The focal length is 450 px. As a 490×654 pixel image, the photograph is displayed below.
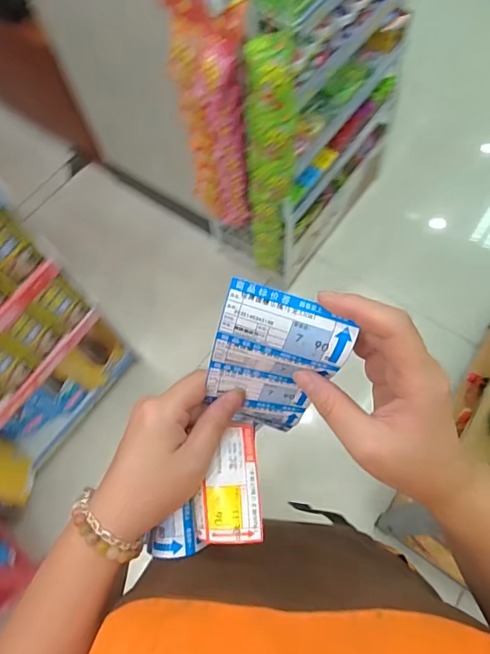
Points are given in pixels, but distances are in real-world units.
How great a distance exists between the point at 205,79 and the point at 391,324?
2.866ft

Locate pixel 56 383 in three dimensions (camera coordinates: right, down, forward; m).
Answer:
(-0.544, 0.165, 1.295)

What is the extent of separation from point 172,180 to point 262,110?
0.903 m

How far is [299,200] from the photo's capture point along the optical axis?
4.110ft

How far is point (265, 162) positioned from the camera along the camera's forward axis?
1.030 meters

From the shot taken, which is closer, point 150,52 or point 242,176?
point 242,176

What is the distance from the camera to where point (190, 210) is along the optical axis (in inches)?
71.86

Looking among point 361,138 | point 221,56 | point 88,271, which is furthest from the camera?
point 88,271

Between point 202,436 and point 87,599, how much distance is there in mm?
128

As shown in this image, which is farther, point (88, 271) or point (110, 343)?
point (88, 271)

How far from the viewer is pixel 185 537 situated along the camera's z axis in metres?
0.331

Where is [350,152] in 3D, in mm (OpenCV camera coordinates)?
(325, -537, 1380)

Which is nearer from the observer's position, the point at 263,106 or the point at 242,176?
the point at 263,106

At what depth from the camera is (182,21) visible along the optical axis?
2.953 ft

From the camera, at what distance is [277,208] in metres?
1.215

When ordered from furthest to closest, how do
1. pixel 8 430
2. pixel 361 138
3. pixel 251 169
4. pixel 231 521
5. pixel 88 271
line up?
pixel 88 271
pixel 361 138
pixel 8 430
pixel 251 169
pixel 231 521

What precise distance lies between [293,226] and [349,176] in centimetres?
35.1

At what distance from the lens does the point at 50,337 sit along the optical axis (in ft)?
3.615

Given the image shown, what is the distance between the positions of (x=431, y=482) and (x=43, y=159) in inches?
78.17

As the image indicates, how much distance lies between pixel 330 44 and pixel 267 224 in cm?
47.3

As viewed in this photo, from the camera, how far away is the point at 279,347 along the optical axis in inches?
10.83

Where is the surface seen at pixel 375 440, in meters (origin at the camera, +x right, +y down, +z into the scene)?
(0.076, 0.067, 0.263)

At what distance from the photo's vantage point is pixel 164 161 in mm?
1704
